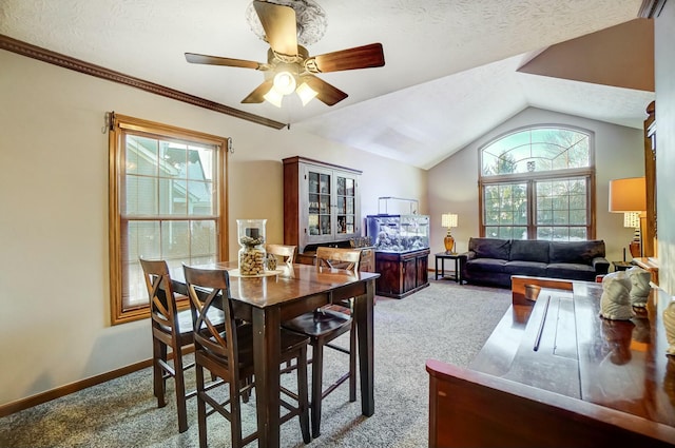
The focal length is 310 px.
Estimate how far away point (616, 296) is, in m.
1.455
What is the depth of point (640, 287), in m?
1.584
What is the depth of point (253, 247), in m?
2.154
